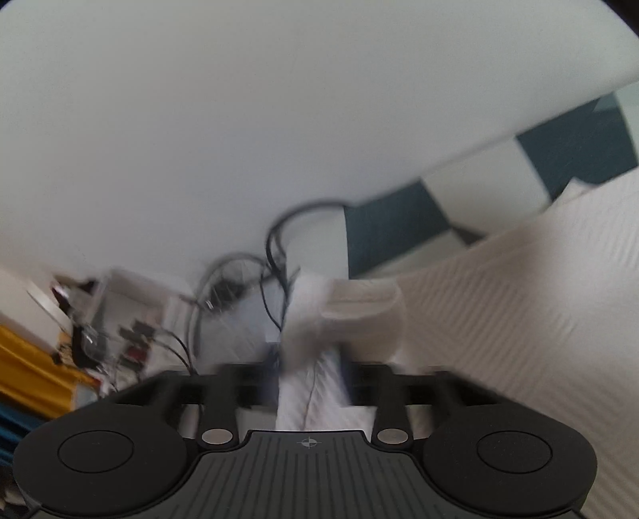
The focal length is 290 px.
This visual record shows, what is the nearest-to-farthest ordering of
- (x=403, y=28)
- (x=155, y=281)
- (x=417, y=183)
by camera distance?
(x=403, y=28)
(x=417, y=183)
(x=155, y=281)

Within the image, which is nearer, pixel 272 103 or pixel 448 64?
pixel 448 64

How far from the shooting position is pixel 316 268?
299mm

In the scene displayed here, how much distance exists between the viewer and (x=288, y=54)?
16.1 cm

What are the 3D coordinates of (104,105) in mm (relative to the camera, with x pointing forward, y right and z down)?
(189, -183, -153)

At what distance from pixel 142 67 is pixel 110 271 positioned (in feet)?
1.43

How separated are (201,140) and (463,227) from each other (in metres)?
0.23

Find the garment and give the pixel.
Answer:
(519, 300)

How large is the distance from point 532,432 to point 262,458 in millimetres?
61

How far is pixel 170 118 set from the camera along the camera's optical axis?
0.21 metres

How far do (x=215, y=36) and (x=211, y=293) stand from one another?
39.2 cm

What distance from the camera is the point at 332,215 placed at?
12.02 inches

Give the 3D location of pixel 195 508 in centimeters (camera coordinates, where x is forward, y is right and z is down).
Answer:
(3.5, -1.9, 3.8)

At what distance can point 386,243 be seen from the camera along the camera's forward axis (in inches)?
9.45

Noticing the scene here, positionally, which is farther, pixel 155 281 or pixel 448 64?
pixel 155 281

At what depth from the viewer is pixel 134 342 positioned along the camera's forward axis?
0.52 meters

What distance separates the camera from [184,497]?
38 millimetres

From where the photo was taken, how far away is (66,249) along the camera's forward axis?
1.415ft
